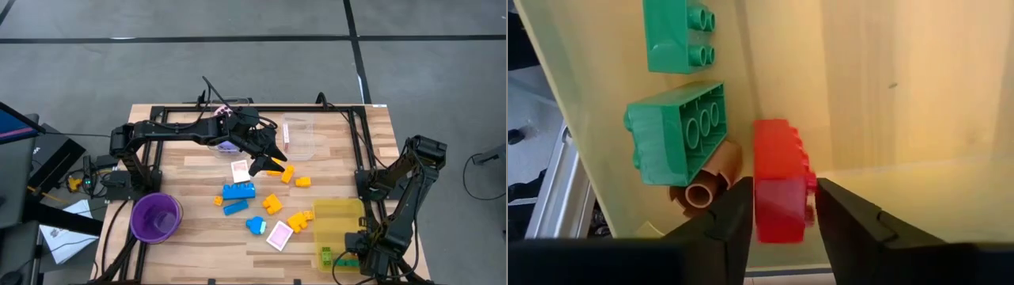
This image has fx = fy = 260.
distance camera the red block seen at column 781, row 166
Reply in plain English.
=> 3.8 inches, roughly.
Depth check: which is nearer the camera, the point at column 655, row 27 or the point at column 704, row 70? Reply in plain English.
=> Looks like the point at column 655, row 27.
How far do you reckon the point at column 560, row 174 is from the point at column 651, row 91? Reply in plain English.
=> That's roughly 2.6 inches.
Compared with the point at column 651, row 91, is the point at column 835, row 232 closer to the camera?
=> yes
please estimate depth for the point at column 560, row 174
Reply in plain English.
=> Depth: 5.4 inches.
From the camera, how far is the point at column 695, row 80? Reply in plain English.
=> 5.8 inches or so.
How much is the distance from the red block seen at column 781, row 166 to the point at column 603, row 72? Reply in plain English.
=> approx 4.9 inches
